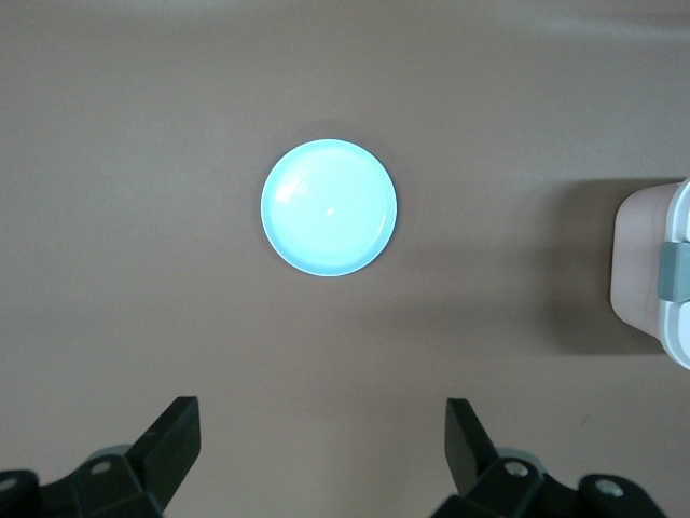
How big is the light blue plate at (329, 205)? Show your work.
True span ≈ 18.6 cm
Edges: (328, 139), (328, 275)
Span in pixels = 275 - 139 = 136 px
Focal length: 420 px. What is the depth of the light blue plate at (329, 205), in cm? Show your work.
Depth = focal length × true span / span in pixels = 420 × 18.6 / 136 = 57.4 cm
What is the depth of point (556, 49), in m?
0.57
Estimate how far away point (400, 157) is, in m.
0.58
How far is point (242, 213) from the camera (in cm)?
58.9
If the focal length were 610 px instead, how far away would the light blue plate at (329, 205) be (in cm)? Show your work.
Depth = focal length × true span / span in pixels = 610 × 18.6 / 136 = 83.4 cm
